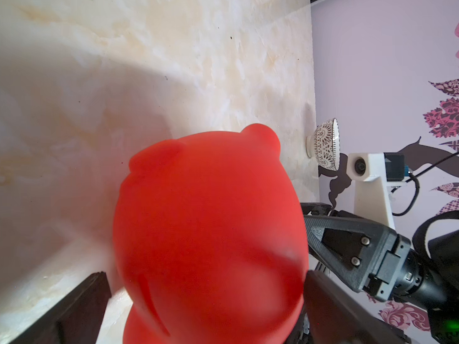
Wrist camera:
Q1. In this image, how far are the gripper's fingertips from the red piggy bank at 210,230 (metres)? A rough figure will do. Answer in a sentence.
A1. The Euclidean distance from the gripper fingertips to the red piggy bank at 210,230 is 0.03 metres.

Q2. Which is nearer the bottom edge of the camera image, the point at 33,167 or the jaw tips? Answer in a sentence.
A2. The jaw tips are nearer the bottom of the camera image than the point at 33,167.

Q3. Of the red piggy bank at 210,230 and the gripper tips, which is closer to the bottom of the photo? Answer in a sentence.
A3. The gripper tips are nearer the bottom of the photo than the red piggy bank at 210,230.

